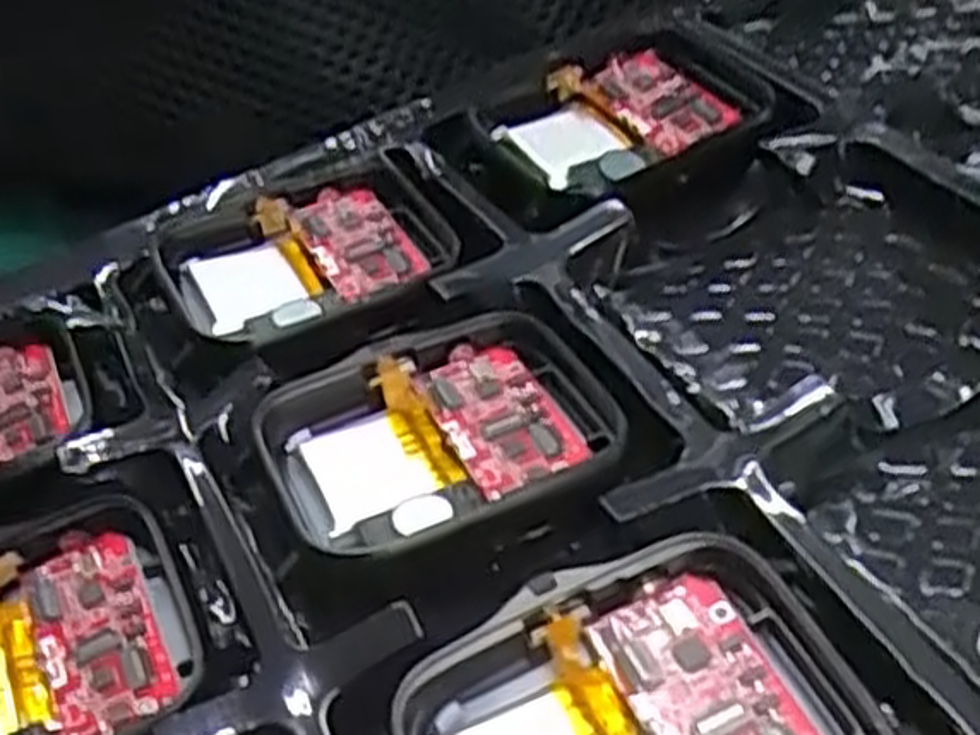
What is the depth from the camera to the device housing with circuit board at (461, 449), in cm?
15.5
